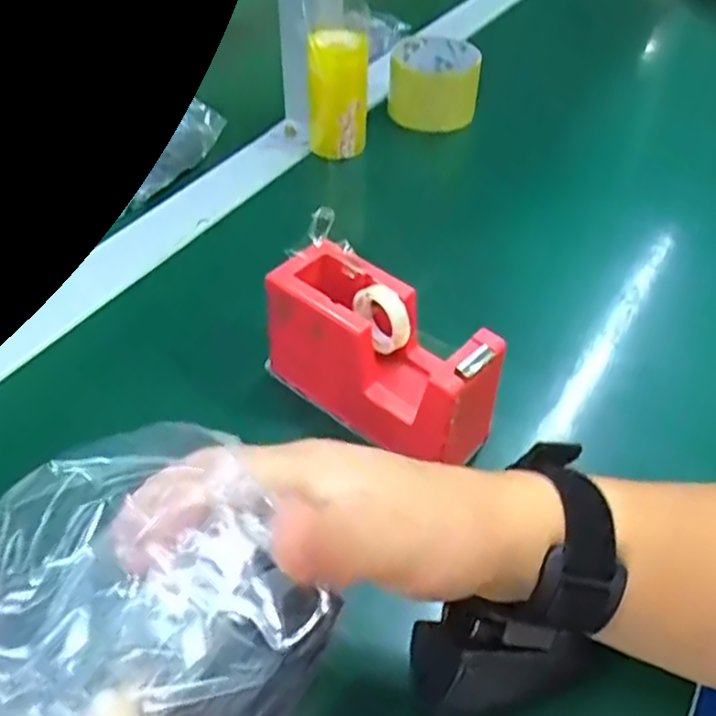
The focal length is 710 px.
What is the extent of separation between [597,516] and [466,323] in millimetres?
1695

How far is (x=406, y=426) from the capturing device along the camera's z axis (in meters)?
0.370

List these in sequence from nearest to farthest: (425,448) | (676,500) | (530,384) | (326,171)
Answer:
(676,500)
(425,448)
(326,171)
(530,384)

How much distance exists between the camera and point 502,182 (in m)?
1.581

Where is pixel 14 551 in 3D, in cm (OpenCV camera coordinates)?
(-9.4, 5.3, 19.4)

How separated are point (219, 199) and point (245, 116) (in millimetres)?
103

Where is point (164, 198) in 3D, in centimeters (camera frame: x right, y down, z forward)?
(-16.6, -13.7, 60.9)

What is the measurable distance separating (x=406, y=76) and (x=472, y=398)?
41.5 cm

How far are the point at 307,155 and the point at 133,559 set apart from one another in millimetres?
484

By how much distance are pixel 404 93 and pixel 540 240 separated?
3.475 ft

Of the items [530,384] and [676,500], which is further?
[530,384]

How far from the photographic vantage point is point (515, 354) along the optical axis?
1.891 meters

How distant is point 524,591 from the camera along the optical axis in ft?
0.837

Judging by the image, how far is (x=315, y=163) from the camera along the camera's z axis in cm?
62.5

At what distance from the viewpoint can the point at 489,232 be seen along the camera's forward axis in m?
1.645

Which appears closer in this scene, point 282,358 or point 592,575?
point 592,575

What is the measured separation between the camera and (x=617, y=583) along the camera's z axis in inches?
9.81

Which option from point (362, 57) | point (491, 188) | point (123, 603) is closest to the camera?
point (123, 603)

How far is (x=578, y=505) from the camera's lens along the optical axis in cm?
25.7

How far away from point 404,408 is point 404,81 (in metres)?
0.403

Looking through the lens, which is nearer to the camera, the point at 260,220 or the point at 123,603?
the point at 123,603

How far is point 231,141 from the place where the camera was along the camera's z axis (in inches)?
25.11

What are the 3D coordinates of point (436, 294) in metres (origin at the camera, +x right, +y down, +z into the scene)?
(0.204, -0.166, 1.848)
